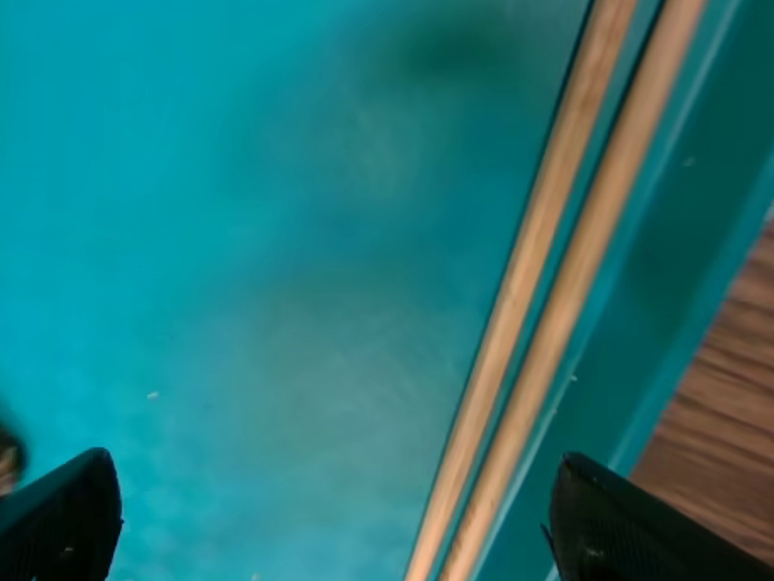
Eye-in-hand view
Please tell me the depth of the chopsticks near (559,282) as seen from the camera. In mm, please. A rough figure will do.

About 125 millimetres from the camera.

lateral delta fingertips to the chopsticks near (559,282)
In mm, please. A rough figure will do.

Looks like 52 millimetres to the right.

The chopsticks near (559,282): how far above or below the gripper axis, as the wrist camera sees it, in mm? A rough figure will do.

Jog 18 millimetres up.

